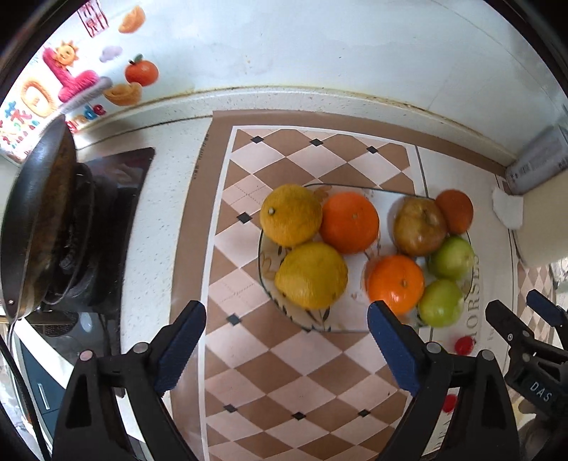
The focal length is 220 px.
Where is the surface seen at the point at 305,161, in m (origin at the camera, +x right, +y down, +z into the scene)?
(0.026, -0.106, 0.277)

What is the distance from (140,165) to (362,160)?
0.344m

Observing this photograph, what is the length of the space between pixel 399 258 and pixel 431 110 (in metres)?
0.267

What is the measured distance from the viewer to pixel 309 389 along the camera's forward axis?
0.691 ft

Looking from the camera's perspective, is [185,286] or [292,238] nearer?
[292,238]

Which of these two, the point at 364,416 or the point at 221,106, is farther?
the point at 221,106

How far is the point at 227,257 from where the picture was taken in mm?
248

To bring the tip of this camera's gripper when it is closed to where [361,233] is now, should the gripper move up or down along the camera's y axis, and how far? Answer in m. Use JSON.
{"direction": "up", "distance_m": 0.042}

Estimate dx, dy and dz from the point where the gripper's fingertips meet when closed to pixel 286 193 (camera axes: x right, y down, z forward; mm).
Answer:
(1, -77, 58)

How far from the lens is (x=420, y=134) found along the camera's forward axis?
0.290 metres

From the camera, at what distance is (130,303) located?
0.235 metres

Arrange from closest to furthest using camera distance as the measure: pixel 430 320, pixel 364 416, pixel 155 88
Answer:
pixel 430 320
pixel 364 416
pixel 155 88

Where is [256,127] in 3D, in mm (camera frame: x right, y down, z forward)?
(-44, -170, 292)

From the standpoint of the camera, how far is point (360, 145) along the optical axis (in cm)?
28.3

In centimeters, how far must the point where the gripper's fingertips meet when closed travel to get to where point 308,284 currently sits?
4.9

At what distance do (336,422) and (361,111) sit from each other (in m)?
0.439

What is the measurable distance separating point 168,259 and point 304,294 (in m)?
0.181

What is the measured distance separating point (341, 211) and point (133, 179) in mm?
314

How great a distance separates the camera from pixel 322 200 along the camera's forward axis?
23.4cm

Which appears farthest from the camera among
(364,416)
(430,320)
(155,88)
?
(155,88)

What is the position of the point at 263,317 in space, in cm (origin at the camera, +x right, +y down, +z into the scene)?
(-2.5, 8.6, 23.2)

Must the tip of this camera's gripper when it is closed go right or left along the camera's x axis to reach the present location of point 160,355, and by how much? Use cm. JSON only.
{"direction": "left", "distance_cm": 4.8}

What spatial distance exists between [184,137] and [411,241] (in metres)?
0.350

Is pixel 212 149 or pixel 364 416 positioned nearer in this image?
pixel 364 416

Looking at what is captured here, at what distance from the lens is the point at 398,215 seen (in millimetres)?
210

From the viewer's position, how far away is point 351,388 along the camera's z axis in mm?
209

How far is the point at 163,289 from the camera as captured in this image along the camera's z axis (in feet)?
0.785
